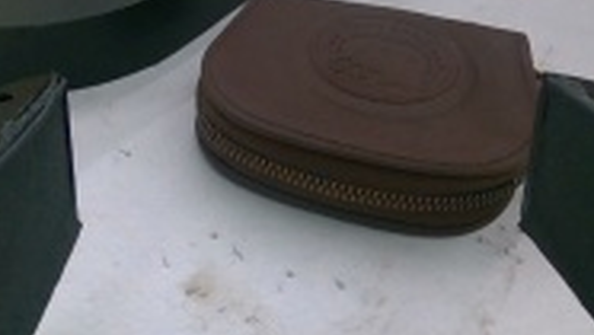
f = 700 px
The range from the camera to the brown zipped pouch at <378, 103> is 211 millimetres.
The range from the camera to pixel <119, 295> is 192 millimetres.
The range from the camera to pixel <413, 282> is 201 millimetres.
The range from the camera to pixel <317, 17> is 243 millimetres.
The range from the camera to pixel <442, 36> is 238 millimetres.
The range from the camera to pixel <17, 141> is 86 millimetres.
